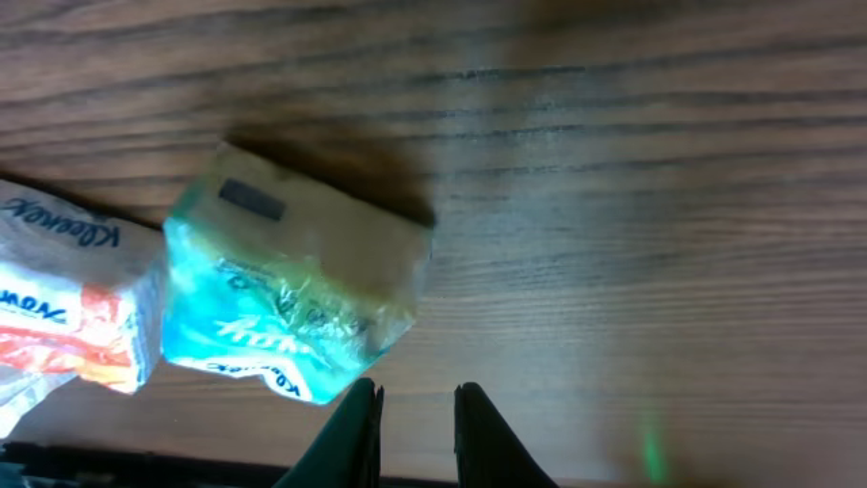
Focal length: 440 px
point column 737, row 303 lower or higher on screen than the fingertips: Higher
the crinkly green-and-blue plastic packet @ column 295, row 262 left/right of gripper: Left
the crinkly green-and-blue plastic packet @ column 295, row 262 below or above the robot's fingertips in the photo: Above
